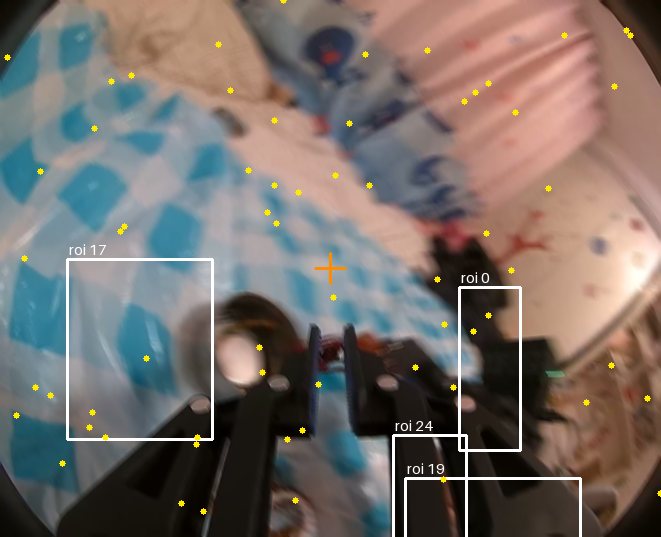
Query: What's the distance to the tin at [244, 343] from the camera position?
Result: 23.1 cm
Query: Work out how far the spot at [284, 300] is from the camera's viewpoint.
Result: 27.8 cm
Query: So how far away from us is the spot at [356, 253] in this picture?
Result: 56.5 cm
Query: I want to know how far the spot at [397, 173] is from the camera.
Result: 100.3 cm
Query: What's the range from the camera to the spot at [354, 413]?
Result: 6.8 cm
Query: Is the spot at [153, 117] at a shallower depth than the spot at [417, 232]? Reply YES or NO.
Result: YES
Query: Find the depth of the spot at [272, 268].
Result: 29.8 cm
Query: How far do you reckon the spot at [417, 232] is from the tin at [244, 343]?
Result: 113.7 cm
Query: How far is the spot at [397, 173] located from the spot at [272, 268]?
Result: 88.8 cm
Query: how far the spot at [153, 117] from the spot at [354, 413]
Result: 40.2 cm
